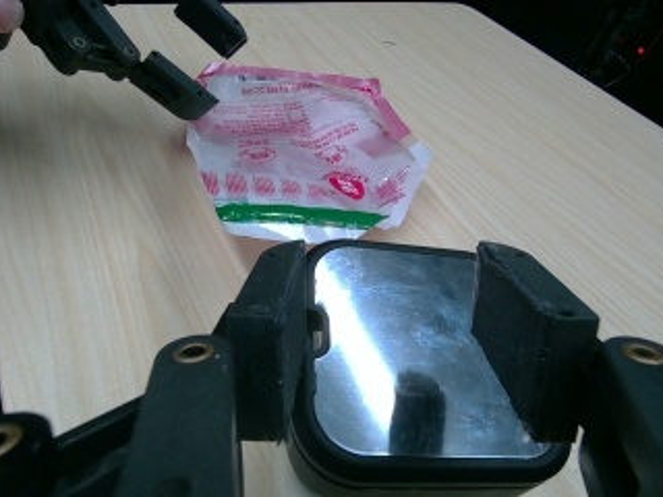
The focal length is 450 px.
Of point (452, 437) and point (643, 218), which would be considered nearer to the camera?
point (452, 437)

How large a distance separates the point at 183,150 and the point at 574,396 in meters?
0.286

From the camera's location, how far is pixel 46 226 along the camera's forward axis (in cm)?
24.3

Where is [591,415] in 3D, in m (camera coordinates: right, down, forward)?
(0.041, 0.026, 0.068)

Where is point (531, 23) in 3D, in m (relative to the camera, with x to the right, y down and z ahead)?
(0.642, -0.722, 1.406)

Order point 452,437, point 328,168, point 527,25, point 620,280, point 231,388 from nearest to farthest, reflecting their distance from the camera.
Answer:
point 231,388, point 452,437, point 328,168, point 620,280, point 527,25

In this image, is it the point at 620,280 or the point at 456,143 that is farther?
the point at 456,143

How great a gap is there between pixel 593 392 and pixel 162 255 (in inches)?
8.61

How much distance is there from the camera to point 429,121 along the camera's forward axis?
1.272ft

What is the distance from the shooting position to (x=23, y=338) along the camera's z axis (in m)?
0.200

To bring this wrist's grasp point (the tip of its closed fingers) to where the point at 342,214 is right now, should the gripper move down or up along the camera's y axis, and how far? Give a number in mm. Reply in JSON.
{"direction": "up", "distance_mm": 23}

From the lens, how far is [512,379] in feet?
0.266

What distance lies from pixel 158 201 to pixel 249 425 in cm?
22.0

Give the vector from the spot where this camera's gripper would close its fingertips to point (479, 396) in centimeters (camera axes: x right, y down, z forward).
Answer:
(2.4, 3.2, 0.3)

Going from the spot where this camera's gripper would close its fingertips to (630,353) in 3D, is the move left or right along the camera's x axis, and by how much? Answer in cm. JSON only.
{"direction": "right", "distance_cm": 3.0}

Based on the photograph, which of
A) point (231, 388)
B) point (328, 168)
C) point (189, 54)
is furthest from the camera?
point (189, 54)

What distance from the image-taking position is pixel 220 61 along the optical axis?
39.9cm

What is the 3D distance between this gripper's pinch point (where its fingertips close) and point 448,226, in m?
0.196

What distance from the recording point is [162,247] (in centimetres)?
24.6

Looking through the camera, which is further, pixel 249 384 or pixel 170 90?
pixel 170 90

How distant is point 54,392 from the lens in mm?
187

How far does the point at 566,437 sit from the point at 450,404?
0.042m

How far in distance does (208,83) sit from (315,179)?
14.9 centimetres

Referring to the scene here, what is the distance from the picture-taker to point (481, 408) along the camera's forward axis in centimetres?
11.6

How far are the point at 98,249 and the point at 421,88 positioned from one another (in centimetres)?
32.2

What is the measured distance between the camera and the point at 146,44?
395mm

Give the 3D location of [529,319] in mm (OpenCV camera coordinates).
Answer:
(34, 12, 75)
